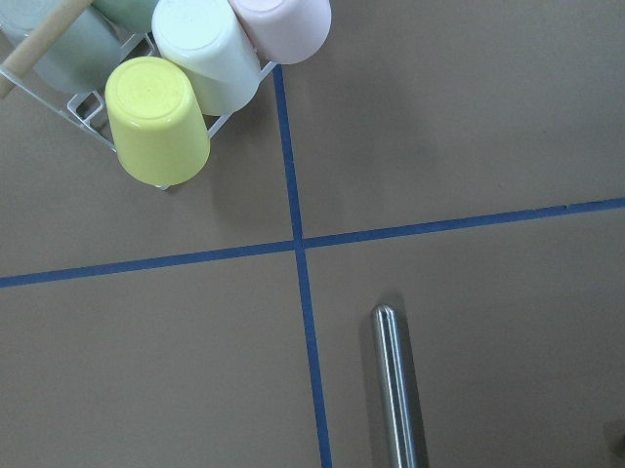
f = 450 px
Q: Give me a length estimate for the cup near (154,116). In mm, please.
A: About 98 mm.
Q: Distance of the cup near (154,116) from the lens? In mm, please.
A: About 304 mm from the camera.
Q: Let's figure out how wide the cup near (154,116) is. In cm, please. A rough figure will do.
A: Around 6 cm, I'd say.
